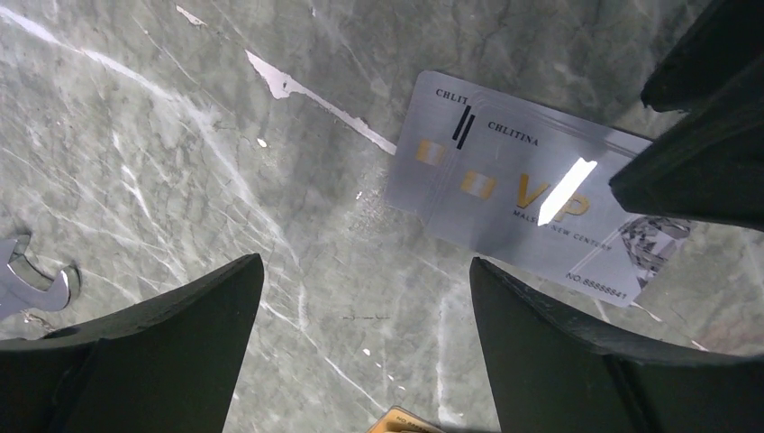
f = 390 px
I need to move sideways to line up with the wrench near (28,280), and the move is 19.5 cm left.
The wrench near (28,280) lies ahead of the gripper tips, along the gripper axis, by 2.8 cm.
